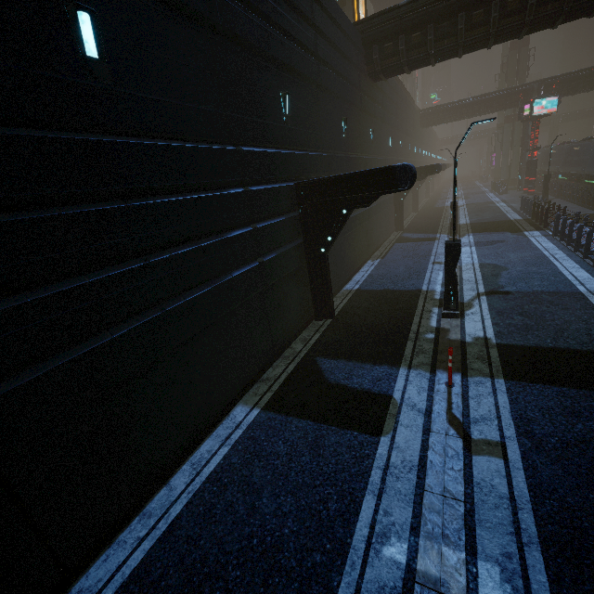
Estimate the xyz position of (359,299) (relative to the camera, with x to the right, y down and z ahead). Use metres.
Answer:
(2.65, 0.10, 12.59)

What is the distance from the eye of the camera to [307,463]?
5469mm

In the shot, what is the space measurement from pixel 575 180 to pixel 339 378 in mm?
36457

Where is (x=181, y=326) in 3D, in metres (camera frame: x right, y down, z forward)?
(-2.24, 0.57, 5.75)

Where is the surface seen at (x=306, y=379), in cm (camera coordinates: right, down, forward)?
(26, 218, 789)

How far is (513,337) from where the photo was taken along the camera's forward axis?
8219mm

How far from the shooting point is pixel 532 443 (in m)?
5.16

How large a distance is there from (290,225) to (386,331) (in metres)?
4.60

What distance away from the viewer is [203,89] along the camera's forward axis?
6410mm

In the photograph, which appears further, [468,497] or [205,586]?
[468,497]

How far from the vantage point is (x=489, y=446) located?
521 centimetres

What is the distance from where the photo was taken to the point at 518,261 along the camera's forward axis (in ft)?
45.8

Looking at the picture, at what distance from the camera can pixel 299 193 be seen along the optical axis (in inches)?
383

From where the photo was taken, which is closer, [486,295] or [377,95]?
[486,295]

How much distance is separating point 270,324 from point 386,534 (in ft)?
18.9

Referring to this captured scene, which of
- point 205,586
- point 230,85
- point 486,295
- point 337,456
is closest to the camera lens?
point 205,586

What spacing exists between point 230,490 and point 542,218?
24.1 m

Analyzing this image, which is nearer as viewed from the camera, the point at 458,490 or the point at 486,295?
the point at 458,490

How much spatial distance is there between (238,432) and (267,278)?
4002 mm

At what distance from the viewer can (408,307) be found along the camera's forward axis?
11062mm

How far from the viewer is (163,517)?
194 inches

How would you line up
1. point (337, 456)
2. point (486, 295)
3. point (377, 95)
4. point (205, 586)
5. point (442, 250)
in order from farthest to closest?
point (377, 95) > point (442, 250) > point (486, 295) > point (337, 456) > point (205, 586)

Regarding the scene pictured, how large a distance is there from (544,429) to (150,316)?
733 cm
